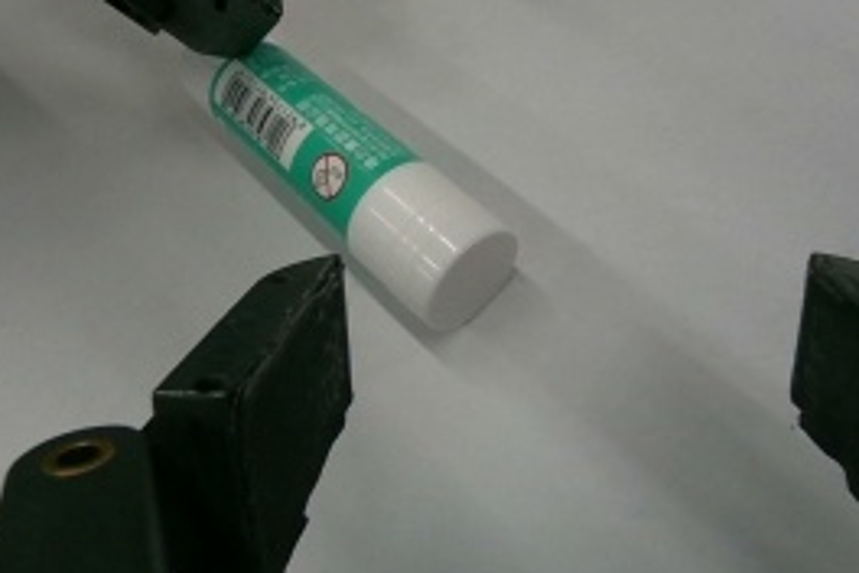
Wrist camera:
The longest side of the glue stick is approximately 0.08 m.
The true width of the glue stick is 0.02 m.
